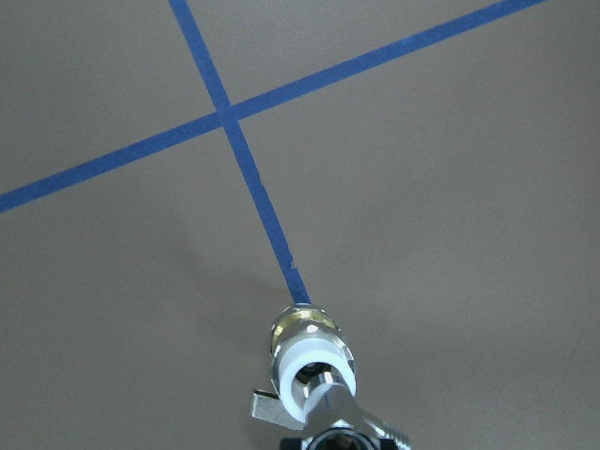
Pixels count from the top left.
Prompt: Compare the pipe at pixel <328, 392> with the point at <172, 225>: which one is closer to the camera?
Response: the pipe at pixel <328, 392>

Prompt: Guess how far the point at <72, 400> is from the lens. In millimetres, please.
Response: about 276 mm

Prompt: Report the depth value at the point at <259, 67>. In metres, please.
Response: about 0.279 m

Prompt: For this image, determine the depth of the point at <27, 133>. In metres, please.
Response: about 0.270 m

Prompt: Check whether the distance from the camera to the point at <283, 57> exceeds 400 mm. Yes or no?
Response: no

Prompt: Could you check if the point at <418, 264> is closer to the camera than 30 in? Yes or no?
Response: yes

